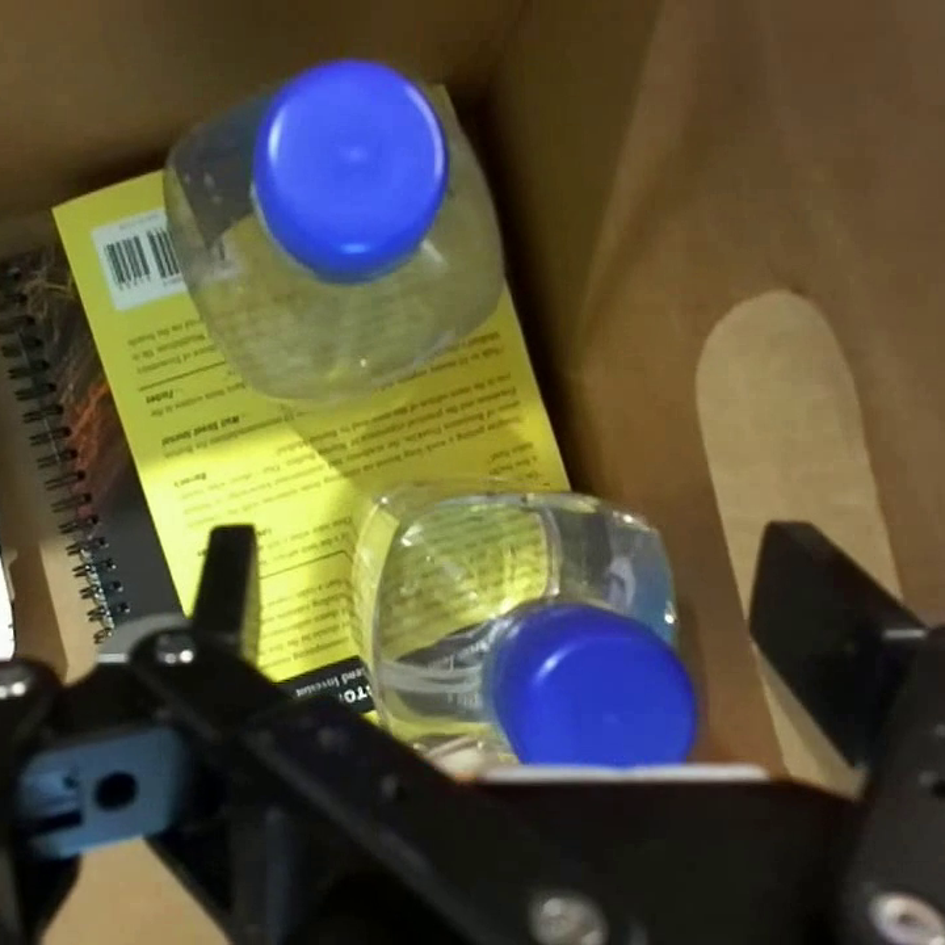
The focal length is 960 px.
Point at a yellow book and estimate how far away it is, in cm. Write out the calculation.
Position in the image: (244, 461)
Edges: (141, 479), (526, 353)
Apparent size = √((526 − 141)² + (479 − 353)²) = 405 px
Real size ≈ 13.7 cm
Distance from the camera = focal length × real size ÷ apparent size = 960 × 13.7 ÷ 405 = 32.5 cm
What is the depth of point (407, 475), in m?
0.323
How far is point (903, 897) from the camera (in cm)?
7.1
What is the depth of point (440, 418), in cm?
32.3
